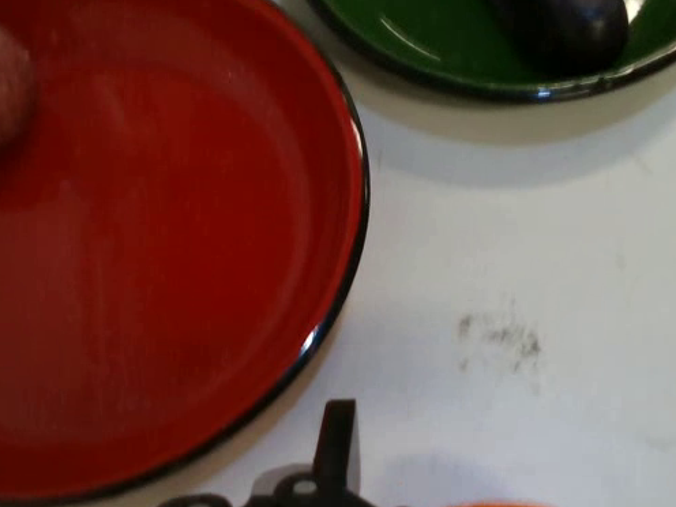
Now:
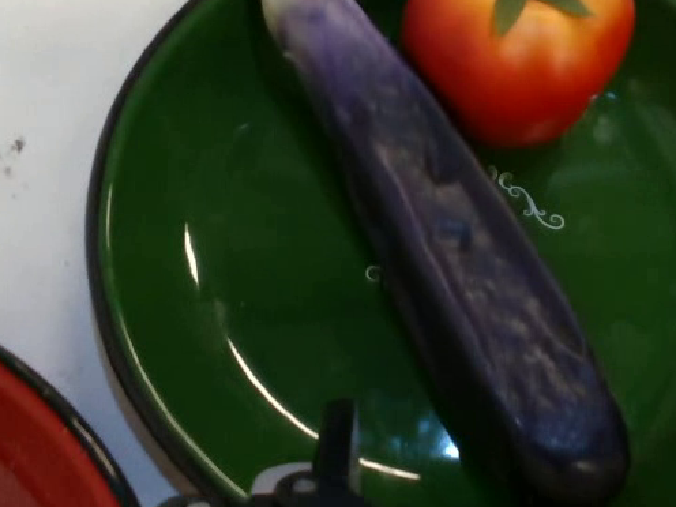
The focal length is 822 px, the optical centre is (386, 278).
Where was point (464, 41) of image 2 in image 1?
out of view
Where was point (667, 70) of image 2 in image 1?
out of view
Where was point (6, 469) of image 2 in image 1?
[242, 65]
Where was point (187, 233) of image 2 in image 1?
out of view
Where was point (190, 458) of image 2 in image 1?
[354, 39]
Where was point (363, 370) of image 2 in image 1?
[454, 20]
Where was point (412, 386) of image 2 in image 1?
[486, 27]
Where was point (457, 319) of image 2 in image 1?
out of view
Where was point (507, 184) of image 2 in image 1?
out of view
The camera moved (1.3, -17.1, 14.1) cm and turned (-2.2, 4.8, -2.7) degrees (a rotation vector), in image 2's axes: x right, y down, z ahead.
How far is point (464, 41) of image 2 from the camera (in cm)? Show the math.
In image 1: out of view, so can't triangulate
Estimated depth ~ 24.8 cm
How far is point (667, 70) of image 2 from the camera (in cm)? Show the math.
In image 1: out of view, so can't triangulate
Estimated depth ~ 29.0 cm
